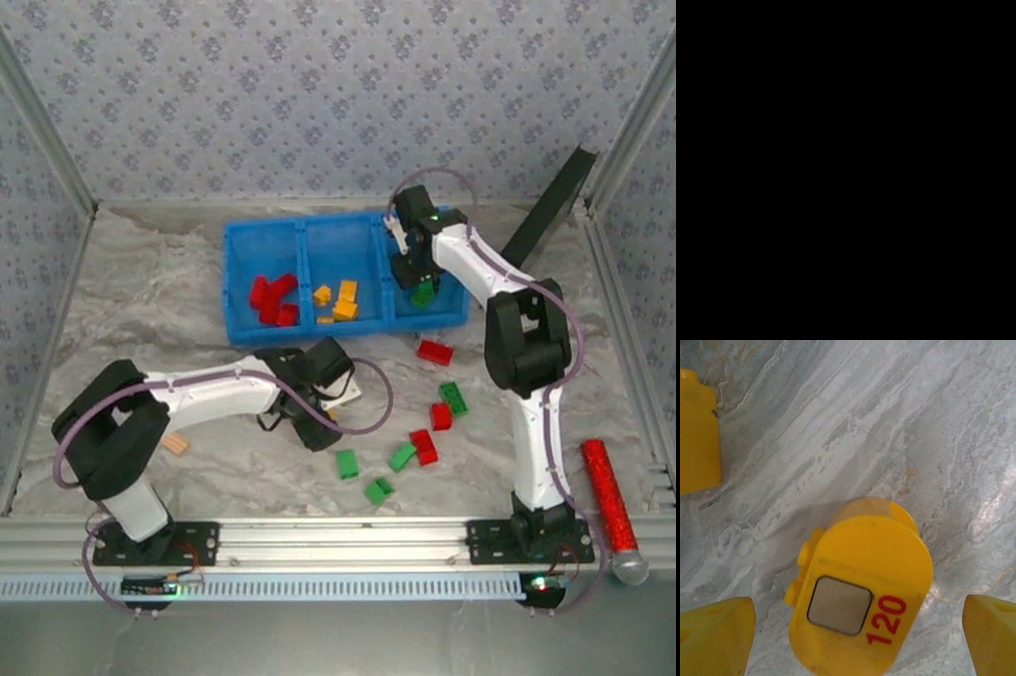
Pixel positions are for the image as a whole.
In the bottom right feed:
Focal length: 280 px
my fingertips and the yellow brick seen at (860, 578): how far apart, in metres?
0.015 metres.

